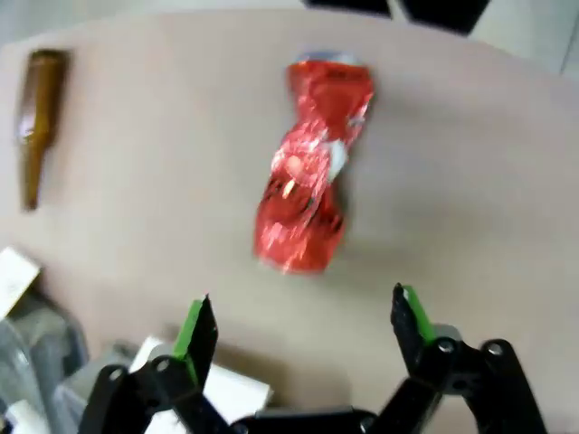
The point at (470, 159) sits 7.1 inches from the camera.
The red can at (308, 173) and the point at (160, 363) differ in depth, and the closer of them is the point at (160, 363).
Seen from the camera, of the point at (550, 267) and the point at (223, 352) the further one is the point at (223, 352).
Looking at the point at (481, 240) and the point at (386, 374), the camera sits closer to the point at (481, 240).
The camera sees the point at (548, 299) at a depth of 6.3 inches.
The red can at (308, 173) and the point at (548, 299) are 7.1 inches apart.
